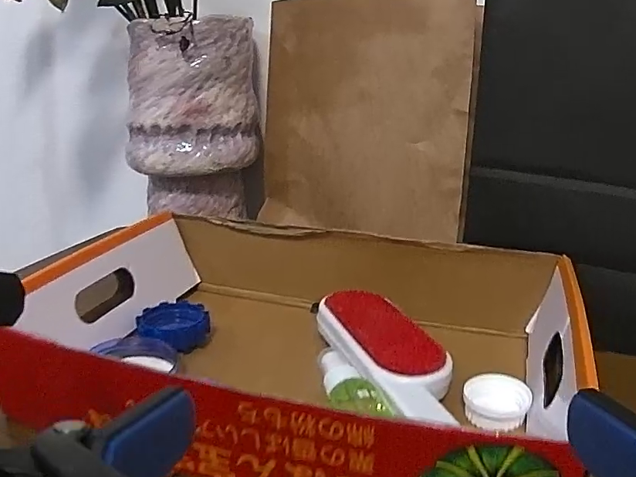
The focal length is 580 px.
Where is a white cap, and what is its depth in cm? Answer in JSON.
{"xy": [498, 400], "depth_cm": 32.1}
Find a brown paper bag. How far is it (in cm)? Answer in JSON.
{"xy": [370, 117], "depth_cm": 47.6}
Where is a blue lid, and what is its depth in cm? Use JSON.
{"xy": [174, 322], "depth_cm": 38.4}
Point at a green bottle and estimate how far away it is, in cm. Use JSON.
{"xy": [355, 391], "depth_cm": 30.0}
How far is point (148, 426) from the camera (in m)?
0.104
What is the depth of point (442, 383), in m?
0.332
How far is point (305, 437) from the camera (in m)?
0.226
